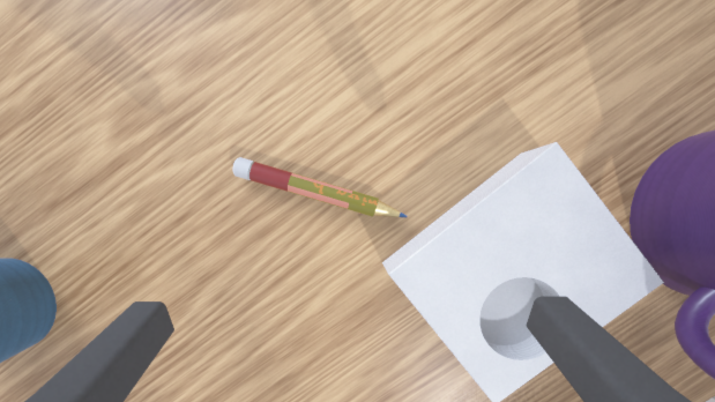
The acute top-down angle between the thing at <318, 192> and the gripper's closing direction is 17°.
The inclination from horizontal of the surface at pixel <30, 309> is 84°.
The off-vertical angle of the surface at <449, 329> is 90°.
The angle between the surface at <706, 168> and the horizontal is 90°.
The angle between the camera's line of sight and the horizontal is 88°.
